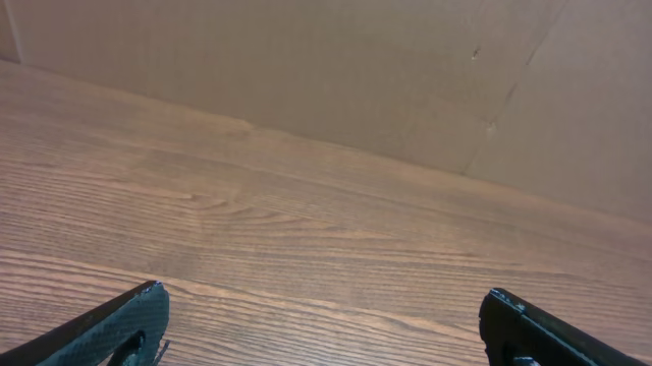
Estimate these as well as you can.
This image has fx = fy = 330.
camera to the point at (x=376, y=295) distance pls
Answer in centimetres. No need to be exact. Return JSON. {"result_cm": 33}
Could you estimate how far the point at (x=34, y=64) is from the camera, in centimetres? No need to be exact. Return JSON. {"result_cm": 54}
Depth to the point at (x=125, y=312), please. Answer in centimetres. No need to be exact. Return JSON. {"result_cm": 8}
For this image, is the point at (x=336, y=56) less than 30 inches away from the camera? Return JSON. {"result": true}
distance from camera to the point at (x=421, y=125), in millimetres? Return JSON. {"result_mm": 613}
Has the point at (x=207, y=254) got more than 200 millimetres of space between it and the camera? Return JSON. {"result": true}
